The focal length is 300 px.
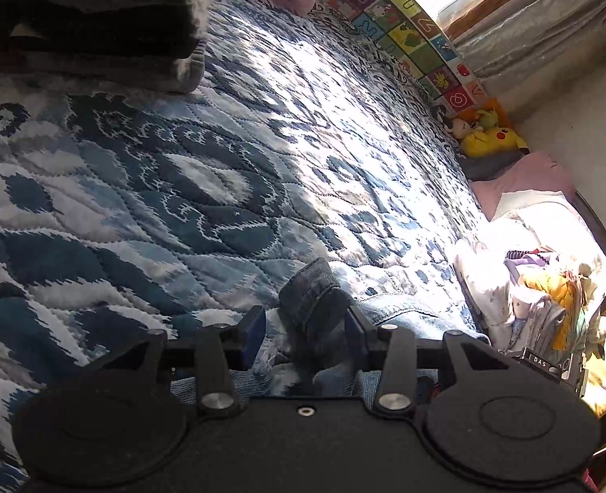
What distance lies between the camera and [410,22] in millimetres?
1152

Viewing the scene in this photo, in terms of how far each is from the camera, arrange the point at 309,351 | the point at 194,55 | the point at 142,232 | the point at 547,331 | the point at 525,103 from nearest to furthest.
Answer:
the point at 142,232 → the point at 309,351 → the point at 194,55 → the point at 547,331 → the point at 525,103

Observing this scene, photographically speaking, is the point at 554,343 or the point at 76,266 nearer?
the point at 76,266

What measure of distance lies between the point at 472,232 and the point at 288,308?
85.9 cm

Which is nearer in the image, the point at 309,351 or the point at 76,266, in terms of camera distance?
the point at 76,266

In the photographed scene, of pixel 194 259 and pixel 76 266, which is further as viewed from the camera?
pixel 194 259

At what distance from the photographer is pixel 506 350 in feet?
1.796

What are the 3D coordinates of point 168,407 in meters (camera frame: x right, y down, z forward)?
(-0.029, 0.034, 0.052)

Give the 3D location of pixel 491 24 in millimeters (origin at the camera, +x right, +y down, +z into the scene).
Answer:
(1024, -1207, 1041)

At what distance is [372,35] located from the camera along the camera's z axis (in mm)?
1271

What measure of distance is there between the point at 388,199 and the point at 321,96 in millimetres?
237

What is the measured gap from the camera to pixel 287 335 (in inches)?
8.43

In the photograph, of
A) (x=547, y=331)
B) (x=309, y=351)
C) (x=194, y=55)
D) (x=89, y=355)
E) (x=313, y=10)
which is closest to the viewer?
(x=89, y=355)

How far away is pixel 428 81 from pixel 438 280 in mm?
1499

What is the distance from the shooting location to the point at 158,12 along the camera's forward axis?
0.168 m

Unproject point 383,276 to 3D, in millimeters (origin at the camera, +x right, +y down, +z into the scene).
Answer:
(95, 35, 347)

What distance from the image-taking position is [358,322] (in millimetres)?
118

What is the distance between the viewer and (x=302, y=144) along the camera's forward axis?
360 millimetres

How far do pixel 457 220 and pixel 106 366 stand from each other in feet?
2.847

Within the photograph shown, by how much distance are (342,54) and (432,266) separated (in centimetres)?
80.9

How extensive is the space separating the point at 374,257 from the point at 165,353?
0.992 feet

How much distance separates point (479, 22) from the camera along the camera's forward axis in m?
1.077

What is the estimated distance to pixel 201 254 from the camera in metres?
0.200
